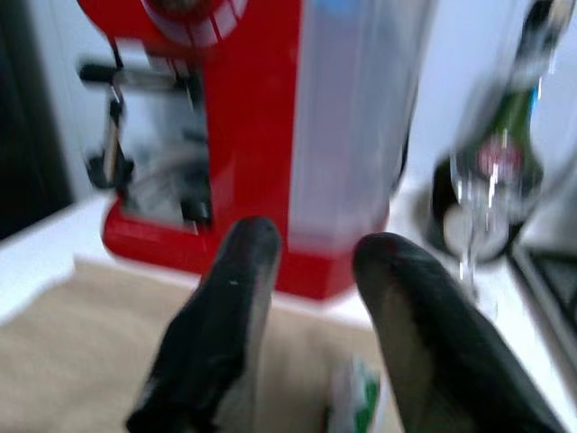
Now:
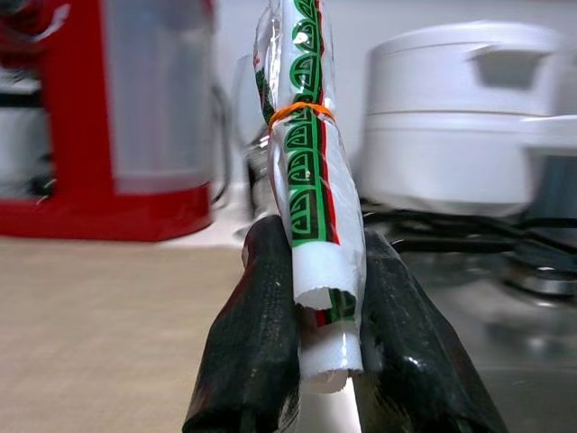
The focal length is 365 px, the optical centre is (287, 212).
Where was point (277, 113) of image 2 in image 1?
moved
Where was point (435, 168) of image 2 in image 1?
out of view
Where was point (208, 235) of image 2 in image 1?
hidden
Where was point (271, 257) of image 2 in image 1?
on the gripper
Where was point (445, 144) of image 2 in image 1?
out of view
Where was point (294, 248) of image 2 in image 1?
moved
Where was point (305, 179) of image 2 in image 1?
moved
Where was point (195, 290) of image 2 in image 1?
out of view
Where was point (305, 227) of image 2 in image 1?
moved
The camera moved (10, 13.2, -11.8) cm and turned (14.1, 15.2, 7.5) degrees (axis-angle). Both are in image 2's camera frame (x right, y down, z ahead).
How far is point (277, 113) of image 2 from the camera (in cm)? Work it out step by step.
In image 1: it moved, so can't triangulate
Depth ≈ 10.0 cm
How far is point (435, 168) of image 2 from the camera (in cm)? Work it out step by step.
In image 1: out of view, so can't triangulate
Depth ≈ 33.9 cm
